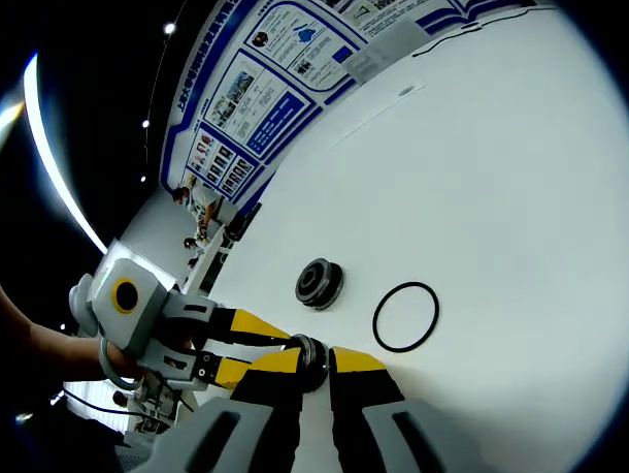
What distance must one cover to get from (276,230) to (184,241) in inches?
155.56

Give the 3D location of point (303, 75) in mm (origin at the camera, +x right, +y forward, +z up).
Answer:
(-109, 1716, 1577)

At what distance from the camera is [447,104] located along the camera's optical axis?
0.20m

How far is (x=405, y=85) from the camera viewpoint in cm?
36.6

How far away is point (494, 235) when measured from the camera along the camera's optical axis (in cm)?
9.1

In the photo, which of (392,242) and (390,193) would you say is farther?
(390,193)

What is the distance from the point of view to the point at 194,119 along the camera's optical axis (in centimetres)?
236.7

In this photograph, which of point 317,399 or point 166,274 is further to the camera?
point 166,274

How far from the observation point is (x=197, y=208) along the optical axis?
2.23 metres

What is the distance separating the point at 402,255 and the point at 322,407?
11.7 centimetres

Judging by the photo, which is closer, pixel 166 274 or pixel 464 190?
pixel 464 190

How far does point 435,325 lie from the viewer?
9.4 centimetres

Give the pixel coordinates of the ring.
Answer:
[405, 317]

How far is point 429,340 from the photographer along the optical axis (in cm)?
9.1

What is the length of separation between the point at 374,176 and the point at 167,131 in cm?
377.0

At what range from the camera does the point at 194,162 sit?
3.09 meters

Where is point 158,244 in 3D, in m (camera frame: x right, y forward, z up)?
(-3.209, 3.649, -0.122)

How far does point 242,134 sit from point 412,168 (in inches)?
110.44
